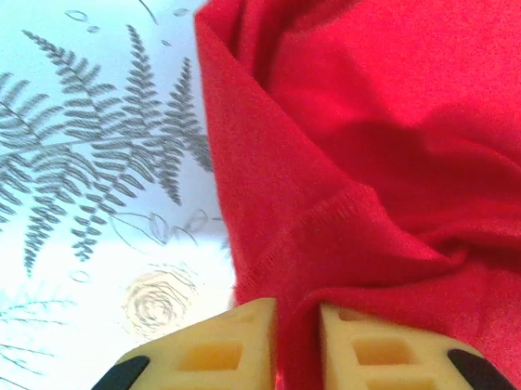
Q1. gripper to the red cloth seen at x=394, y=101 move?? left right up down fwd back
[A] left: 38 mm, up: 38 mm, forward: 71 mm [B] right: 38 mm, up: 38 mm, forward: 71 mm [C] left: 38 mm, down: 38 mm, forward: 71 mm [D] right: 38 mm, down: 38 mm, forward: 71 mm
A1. B

